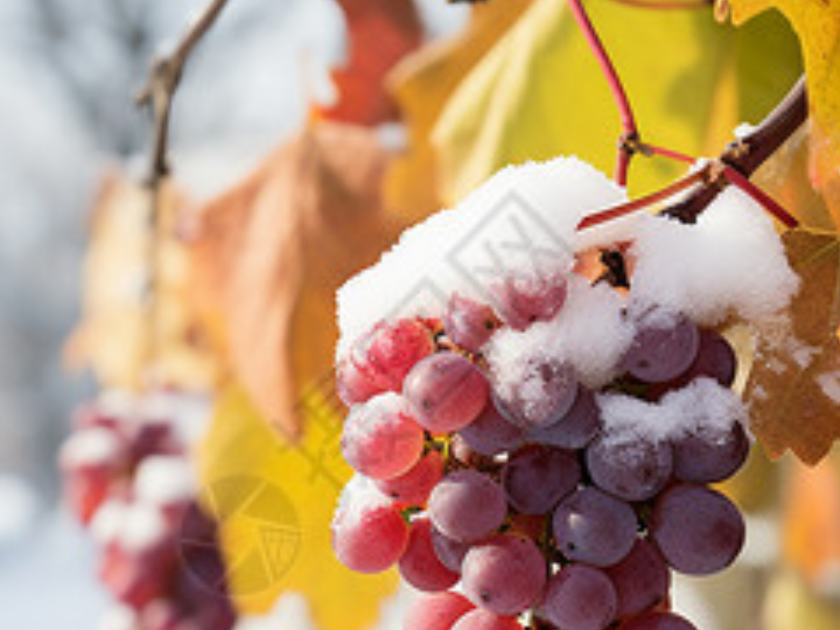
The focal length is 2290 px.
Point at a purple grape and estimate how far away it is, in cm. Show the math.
Pixel: (698, 526)
Endpoints: (659, 495), (733, 558)
Span in the image = √((733 - 659)² + (558 - 495)²) = 97 px
Real span ≈ 1.9 cm
Distance = focal length · real span / span in the image = 2290 · 1.9 / 97 = 44.9 cm
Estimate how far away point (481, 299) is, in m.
0.45
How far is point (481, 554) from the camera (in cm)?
44.8
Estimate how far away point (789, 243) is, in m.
0.46
